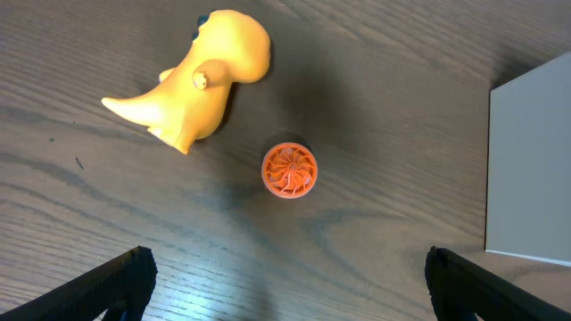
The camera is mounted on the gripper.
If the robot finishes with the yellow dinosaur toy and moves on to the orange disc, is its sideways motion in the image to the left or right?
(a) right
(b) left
a
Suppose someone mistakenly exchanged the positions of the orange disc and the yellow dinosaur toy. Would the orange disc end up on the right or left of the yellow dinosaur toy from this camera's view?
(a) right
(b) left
b
